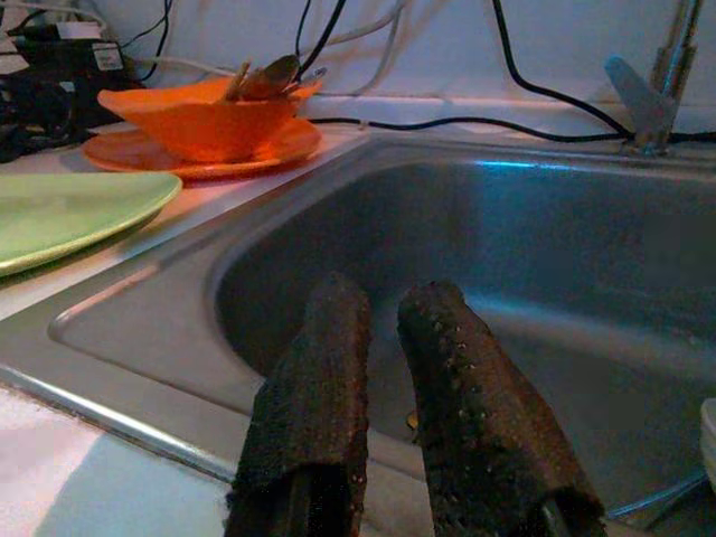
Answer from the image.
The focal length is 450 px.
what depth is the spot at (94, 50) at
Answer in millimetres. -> 605 millimetres
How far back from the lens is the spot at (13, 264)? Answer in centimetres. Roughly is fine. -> 22 centimetres
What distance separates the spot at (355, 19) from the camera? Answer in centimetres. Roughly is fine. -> 51 centimetres
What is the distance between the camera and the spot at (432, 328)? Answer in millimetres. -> 79 millimetres
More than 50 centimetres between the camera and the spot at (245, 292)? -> No
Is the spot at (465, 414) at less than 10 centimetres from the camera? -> Yes
